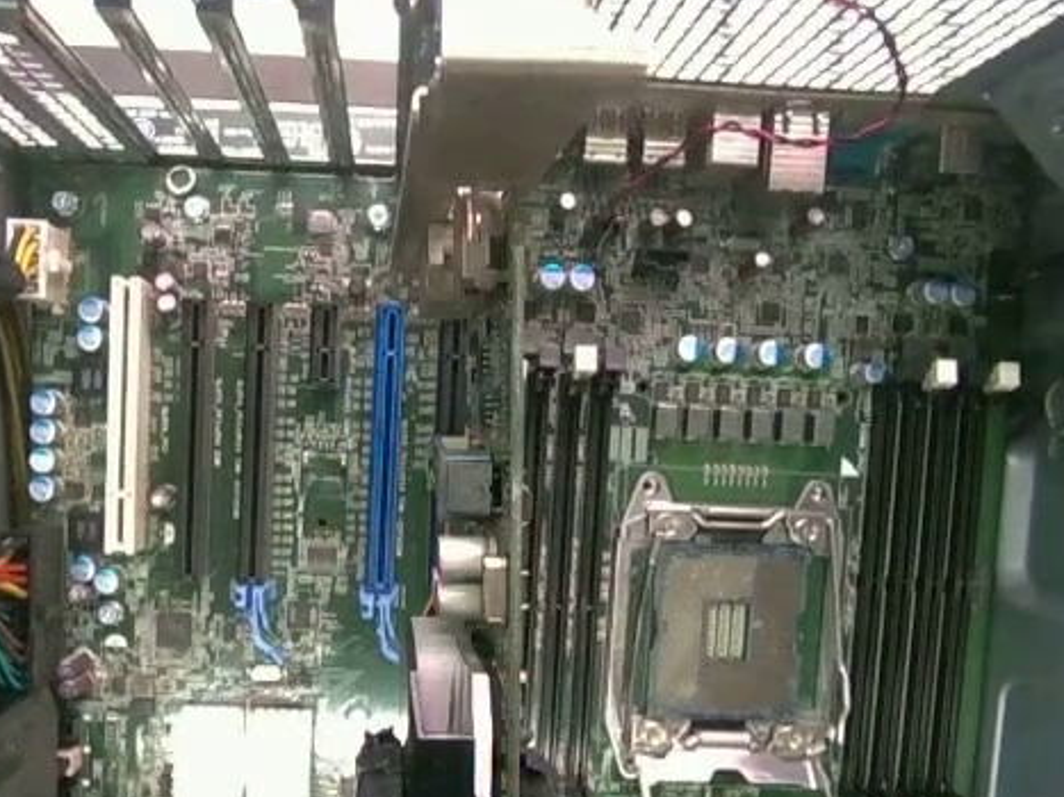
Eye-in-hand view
> Which way should the camera pan to bring the processor socket to the middle of the frame: left or right?
right
> Swinging the camera to the right, is the processor socket lost from view earlier or later than the middle of the current shot?
later
> If a spotlight crossed the photo starting at the left edge, would it light the motherboard at (775, 231) before or after lighting the centre?
after
> Suppose a robot must pull the motherboard at (775, 231), not push it, so it lines up with the image centre. Which side of the motherboard at (775, 231) should the gripper hold, left or right?
left
